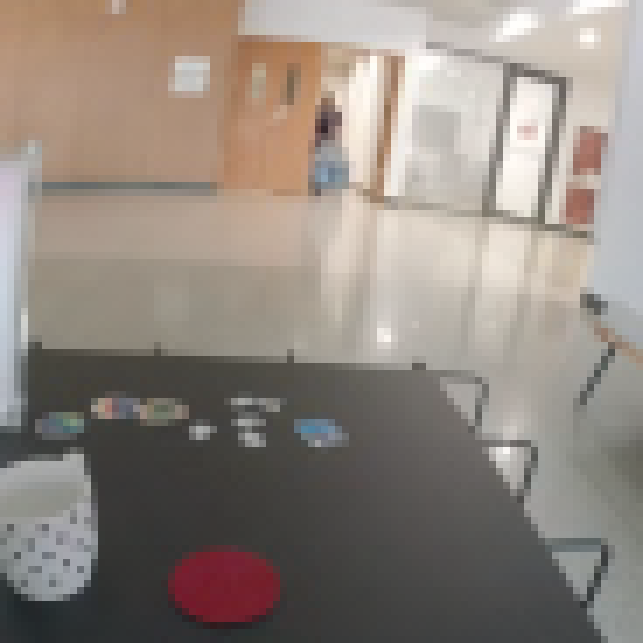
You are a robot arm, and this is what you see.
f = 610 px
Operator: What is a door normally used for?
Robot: A door is used to open or close the way into a room or building.
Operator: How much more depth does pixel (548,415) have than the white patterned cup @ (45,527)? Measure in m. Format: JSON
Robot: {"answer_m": 1.49}
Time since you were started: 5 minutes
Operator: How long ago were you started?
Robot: I was started 5 minutes ago.
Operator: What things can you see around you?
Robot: Dark table, red disc, spotted white container, small flat items, chairs, doors, a person
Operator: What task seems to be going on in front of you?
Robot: It isn't clear, but it may involve handling or sorting the small items laid out on the table.
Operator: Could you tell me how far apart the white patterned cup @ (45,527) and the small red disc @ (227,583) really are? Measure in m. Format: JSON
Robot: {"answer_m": 0.15}
